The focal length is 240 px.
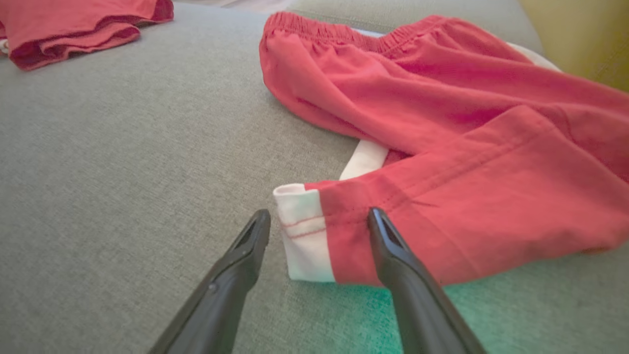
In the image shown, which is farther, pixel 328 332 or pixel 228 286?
pixel 328 332

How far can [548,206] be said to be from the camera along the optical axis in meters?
0.103

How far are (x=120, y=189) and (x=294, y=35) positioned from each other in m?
0.147

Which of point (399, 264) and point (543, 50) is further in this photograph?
point (543, 50)

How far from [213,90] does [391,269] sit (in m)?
0.188

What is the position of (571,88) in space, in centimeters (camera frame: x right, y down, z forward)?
(17.4, -7.3, 15.4)

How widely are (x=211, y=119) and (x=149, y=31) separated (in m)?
0.215

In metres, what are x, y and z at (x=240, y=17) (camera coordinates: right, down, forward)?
(-0.100, -0.239, 0.316)

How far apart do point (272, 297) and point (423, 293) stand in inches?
2.50

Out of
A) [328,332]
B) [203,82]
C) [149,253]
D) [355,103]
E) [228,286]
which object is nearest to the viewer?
[228,286]

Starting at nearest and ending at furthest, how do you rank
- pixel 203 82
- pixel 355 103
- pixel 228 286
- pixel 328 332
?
pixel 228 286, pixel 328 332, pixel 355 103, pixel 203 82

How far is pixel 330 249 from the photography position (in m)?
0.102

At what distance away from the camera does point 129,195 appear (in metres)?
0.135

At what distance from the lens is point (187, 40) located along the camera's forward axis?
0.255 m

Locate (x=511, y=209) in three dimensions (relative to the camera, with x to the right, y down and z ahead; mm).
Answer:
(86, 5, 104)

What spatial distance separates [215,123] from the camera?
166 millimetres

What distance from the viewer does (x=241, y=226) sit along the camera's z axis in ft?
0.404

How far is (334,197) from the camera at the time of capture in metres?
0.107

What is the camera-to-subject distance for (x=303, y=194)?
0.342 feet

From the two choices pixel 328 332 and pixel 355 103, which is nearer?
pixel 328 332

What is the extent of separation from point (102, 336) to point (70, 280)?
36mm

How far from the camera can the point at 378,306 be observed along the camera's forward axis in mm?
102

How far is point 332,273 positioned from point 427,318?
0.146 ft
